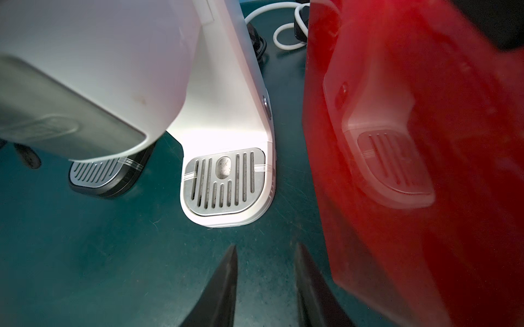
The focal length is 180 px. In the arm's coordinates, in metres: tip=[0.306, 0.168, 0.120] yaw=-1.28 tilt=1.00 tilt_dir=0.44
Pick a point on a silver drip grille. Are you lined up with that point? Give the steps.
Silver drip grille: pixel (224, 181)
Where the gripper would land, going straight down: (284, 268)
Gap right in the picture ≈ -0.065 m
Gap up in the picture ≈ 0.083 m
Picture right, in the arm's axes = (cos(yaw), sin(yaw)) = (cos(-1.28), sin(-1.28)) = (0.287, -0.958)
Picture up, in the arm's axes = (-sin(yaw), cos(yaw)) = (0.958, 0.287)
Move = gap right · picture right + gap up · picture up = -0.065 · (0.287, -0.958) + 0.083 · (0.958, 0.287) = (0.061, 0.086) m
Target = tip + move = (0.306, 0.168) + (0.061, 0.086) = (0.367, 0.254) m
Length of the move = √(0.061² + 0.086²) = 0.105 m
Lined up (within 0.02 m)? 0.105 ≥ 0.02, so no
